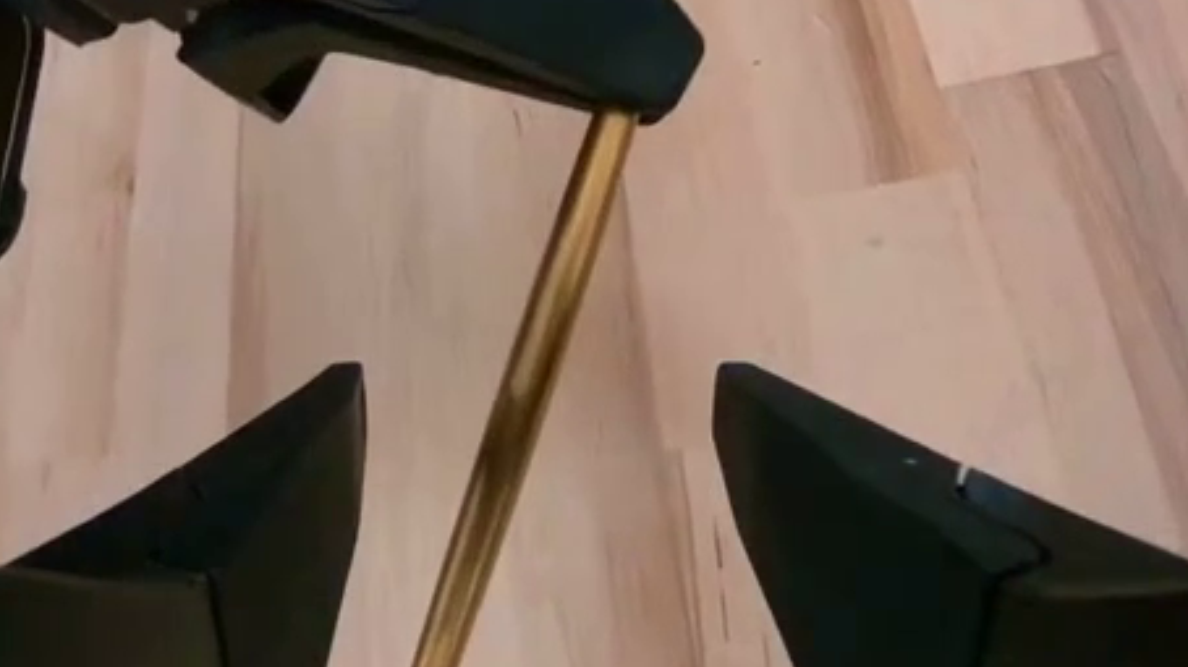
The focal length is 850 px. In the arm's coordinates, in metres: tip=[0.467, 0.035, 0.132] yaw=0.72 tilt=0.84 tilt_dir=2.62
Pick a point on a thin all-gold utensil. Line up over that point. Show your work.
Thin all-gold utensil: pixel (563, 270)
Going straight down, the gripper lands at: (566, 400)
Gap right in the picture ≈ 0.001 m
Gap up in the picture ≈ 0.016 m
Picture right, in the arm's axes = (cos(yaw), sin(yaw)) = (cos(0.72), sin(0.72)) = (0.752, 0.659)
Picture up, in the arm's axes = (-sin(yaw), cos(yaw)) = (-0.659, 0.752)
Move = gap right × picture right + gap up × picture up = 0.001 × (0.752, 0.659) + 0.016 × (-0.659, 0.752) = (-0.010, 0.013) m
Goal = tip + move = (0.467, 0.035) + (-0.010, 0.013) = (0.457, 0.048) m
Distance to move = √((-0.010)² + 0.013²) = 0.016 m
Lined up to begin with (within 0.02 m)? 0.016 < 0.02, so yes
